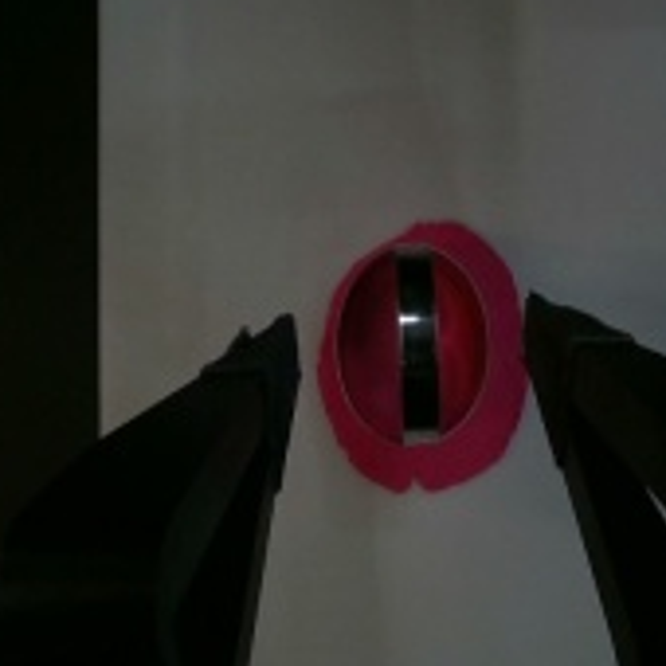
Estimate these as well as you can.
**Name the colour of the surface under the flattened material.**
Pale grey or off-white

**Measure the dough near x=468, y=436 to the point at x=436, y=546, straight line. I need it in millimetres. Answer in a sentence.**
My estimate is 36 mm.

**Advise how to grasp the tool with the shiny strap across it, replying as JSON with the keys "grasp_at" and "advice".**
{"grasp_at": "the strap across the middle", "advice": "Close the fingers gently on both sides of the strap, then lift straight up so the material beneath is not dragged."}

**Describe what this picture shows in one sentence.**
Two dark gripper fingers are on either side of a flattened pinkish-red piece of soft-looking material with a thin-rimmed oval tool resting on it, all on a pale surface.

**What's the distance to the dough near x=468, y=436 from the camera position? I need it in millimetres. Answer in a sentence.**
It's roughly 252 mm from the lens.

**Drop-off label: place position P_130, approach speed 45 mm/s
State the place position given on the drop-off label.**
P_130

